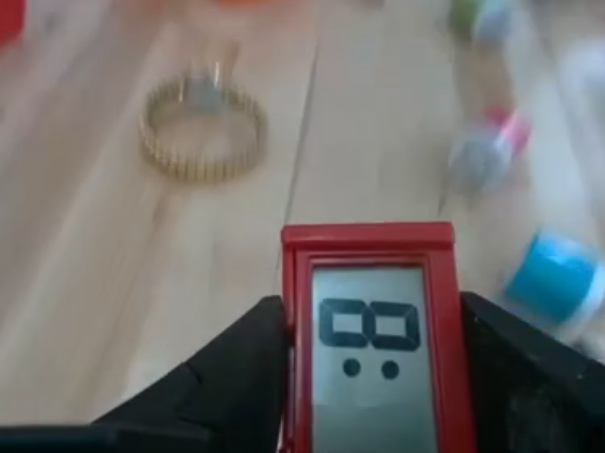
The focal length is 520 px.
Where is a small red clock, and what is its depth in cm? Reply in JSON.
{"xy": [378, 448], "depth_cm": 8.5}
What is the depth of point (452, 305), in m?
0.096
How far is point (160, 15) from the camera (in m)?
0.312
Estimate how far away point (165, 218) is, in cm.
22.4
